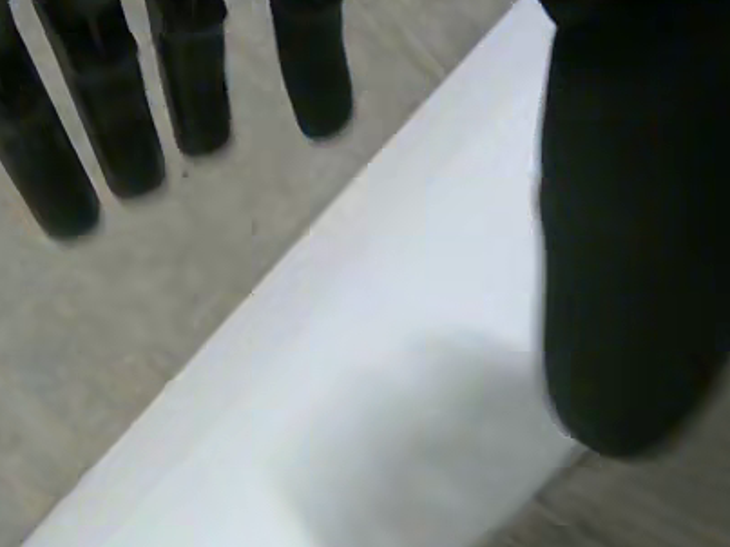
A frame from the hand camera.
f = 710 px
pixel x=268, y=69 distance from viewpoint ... 22 inches
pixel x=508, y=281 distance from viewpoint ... 12 inches
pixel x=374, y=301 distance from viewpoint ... 15 inches
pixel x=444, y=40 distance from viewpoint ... 24 inches
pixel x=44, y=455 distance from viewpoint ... 21 inches
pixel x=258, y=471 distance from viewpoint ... 13 inches
